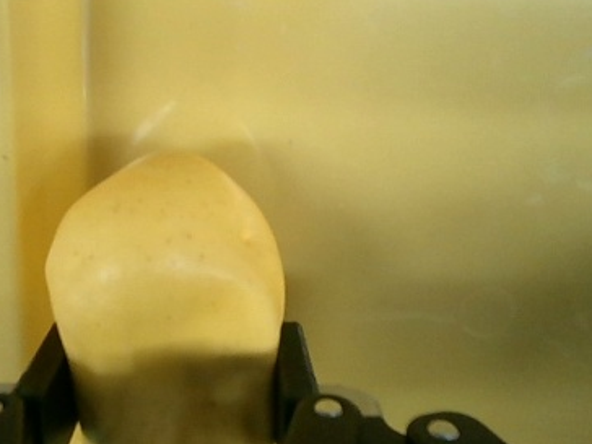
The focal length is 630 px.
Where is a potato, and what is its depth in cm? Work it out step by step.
Pixel: (163, 308)
Edge pixels: (69, 360), (285, 305)
Apparent span = sqrt((285 - 69)^2 + (360 - 305)^2) = 223 px
Actual span ≈ 4.7 cm
Depth = focal length * actual span / apparent span = 630 * 4.7 / 223 = 13.3 cm
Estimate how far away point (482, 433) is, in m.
0.107
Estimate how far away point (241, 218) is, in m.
0.137
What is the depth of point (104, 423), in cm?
13.0
